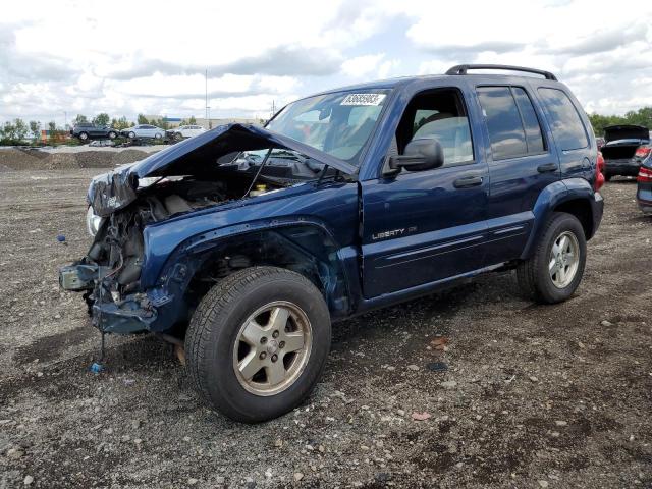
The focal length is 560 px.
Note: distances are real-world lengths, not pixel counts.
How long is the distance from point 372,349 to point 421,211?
115cm

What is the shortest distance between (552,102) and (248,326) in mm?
3599

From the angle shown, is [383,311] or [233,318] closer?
[233,318]

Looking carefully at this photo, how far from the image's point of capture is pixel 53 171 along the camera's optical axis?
21844 mm

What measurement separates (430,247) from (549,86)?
2.32 meters

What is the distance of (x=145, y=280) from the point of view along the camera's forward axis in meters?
2.94

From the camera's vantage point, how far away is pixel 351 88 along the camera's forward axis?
14.3ft

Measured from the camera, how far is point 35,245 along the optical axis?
8070mm

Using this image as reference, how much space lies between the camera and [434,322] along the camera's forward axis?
4770 mm

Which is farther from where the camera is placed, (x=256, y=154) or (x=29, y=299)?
(x=29, y=299)

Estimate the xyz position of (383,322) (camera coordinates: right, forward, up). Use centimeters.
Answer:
(50, 479, -67)

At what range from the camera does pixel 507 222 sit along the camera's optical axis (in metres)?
4.42

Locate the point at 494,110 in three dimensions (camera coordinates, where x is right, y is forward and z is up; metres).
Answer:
(1.35, 4.45, 1.07)

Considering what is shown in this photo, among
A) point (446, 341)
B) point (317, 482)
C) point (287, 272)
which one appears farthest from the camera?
point (446, 341)

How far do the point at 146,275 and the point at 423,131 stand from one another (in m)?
2.31

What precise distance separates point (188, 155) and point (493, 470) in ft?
8.01

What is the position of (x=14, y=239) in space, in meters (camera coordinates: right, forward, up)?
(-4.74, 8.45, 0.07)

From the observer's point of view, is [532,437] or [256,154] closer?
[532,437]

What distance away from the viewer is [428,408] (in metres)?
3.34

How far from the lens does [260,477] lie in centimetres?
272

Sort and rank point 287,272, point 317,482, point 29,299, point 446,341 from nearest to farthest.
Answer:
1. point 317,482
2. point 287,272
3. point 446,341
4. point 29,299

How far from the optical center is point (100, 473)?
109 inches

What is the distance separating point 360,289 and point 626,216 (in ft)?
28.5
